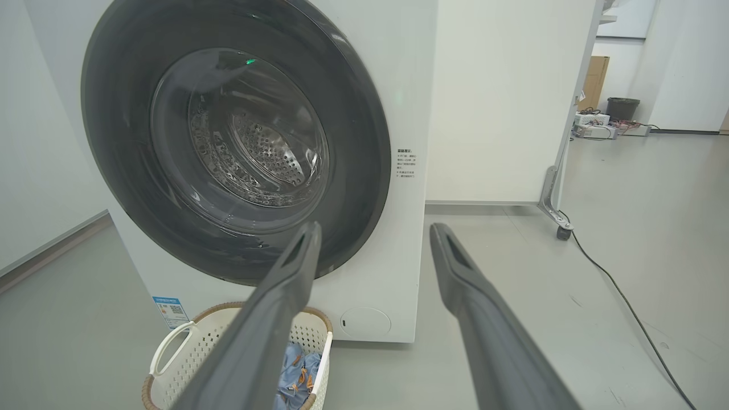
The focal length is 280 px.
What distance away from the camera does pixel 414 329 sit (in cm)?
60.4

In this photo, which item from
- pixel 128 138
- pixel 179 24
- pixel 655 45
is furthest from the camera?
pixel 655 45

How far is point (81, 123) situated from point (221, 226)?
259mm

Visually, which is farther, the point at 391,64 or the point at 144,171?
the point at 144,171

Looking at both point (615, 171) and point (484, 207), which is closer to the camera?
point (484, 207)

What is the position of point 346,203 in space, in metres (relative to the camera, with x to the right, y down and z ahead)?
(-0.026, -0.034, 0.430)

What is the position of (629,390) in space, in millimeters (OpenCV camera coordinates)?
(540, 337, 534)

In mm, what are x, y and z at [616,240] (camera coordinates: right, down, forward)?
(945, 55, 1011)

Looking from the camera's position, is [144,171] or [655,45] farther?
[655,45]

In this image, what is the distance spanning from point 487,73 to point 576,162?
1.349m

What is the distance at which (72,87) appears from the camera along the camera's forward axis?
39.1cm

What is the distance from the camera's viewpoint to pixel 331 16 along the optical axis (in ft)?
1.111

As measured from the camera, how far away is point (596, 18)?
0.792m

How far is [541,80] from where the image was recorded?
2.957 ft

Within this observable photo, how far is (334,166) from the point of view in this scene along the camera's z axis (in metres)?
0.421

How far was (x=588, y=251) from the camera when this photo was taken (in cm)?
95.5

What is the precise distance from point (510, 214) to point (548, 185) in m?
0.189

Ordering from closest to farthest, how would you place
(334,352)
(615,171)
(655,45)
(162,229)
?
1. (162,229)
2. (334,352)
3. (615,171)
4. (655,45)

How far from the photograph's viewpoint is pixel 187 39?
0.354 metres

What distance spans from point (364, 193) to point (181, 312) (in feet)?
1.697

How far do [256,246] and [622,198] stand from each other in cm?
167.3

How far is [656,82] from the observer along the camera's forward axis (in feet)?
7.337

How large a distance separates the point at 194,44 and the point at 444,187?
3.046 ft
